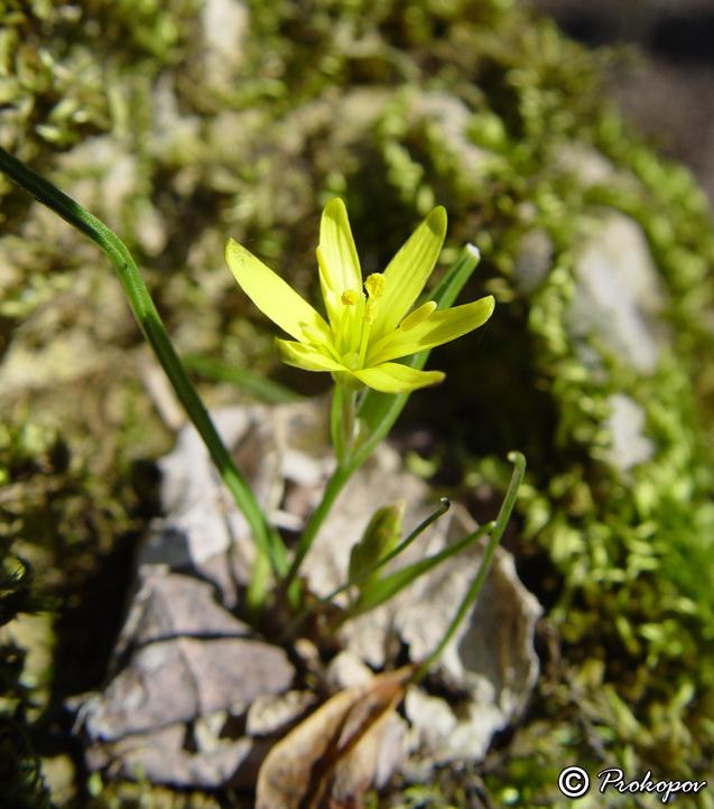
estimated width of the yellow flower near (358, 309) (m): 0.024
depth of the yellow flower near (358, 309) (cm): 7.9
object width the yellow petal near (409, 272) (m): 0.004
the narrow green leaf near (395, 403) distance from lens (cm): 8.0
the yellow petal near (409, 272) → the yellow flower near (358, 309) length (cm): 0.6
